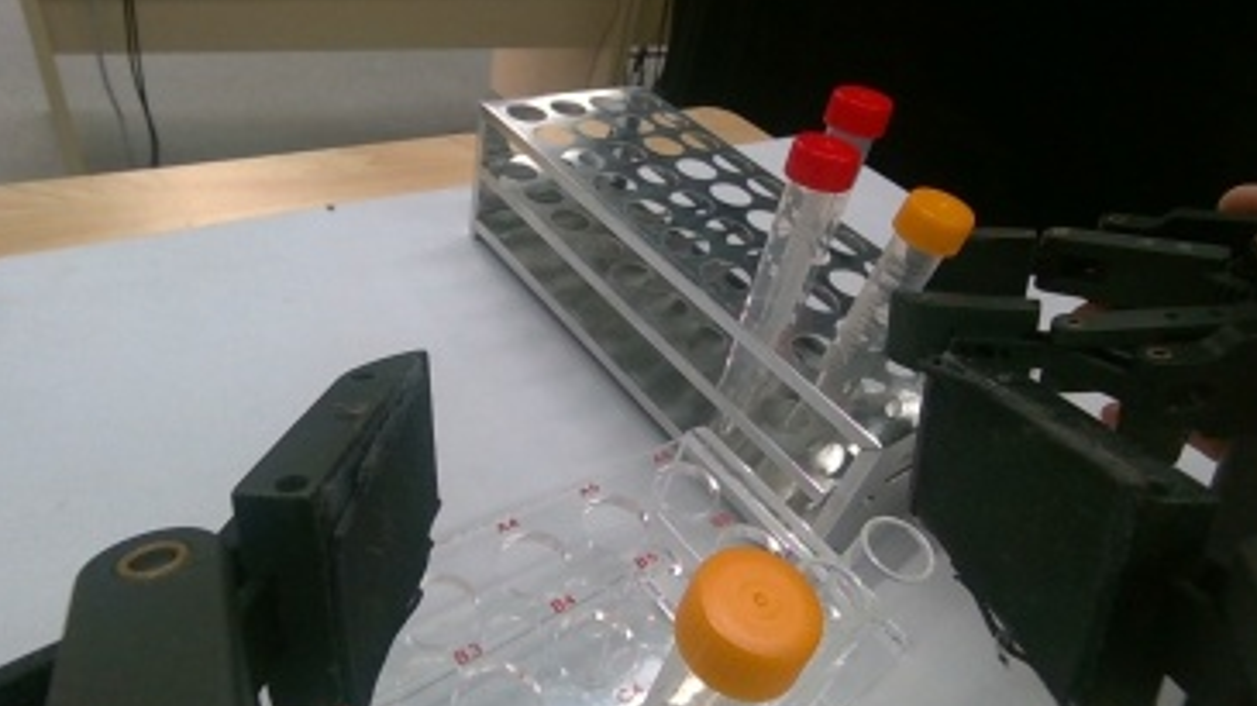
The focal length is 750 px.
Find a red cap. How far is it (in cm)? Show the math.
Position in the image: (824, 160)
Edges: (789, 152), (854, 174)
Size in the image = √((854 − 789)² + (174 − 152)²) = 69 px
Physical size ≈ 2.0 cm
Depth = focal length × physical size ÷ size in the image = 750 × 2.0 ÷ 69 = 21.7 cm
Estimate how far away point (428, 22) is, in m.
1.529
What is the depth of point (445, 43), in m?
1.577
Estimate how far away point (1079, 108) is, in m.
0.940
